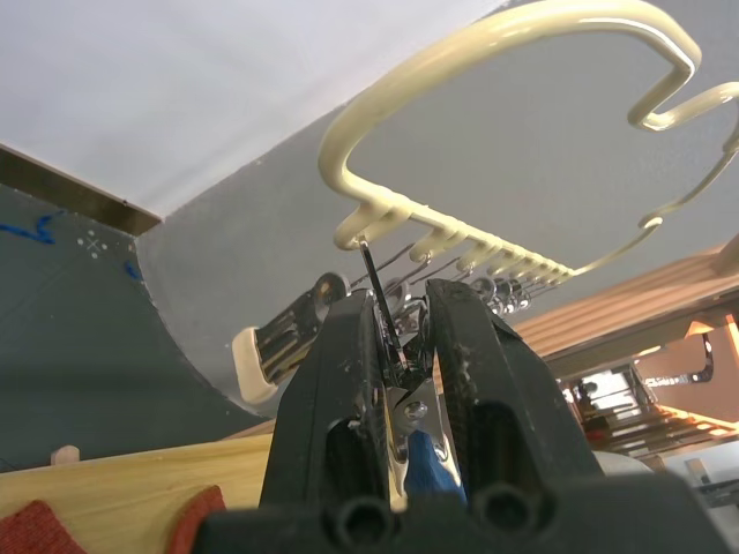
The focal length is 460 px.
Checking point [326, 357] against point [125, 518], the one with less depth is point [326, 357].
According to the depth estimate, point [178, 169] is 104cm from the camera.
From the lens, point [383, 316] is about 11cm away.
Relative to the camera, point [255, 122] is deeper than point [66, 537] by 74cm.
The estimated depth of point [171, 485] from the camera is 30cm.
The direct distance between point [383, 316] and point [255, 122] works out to 96cm.
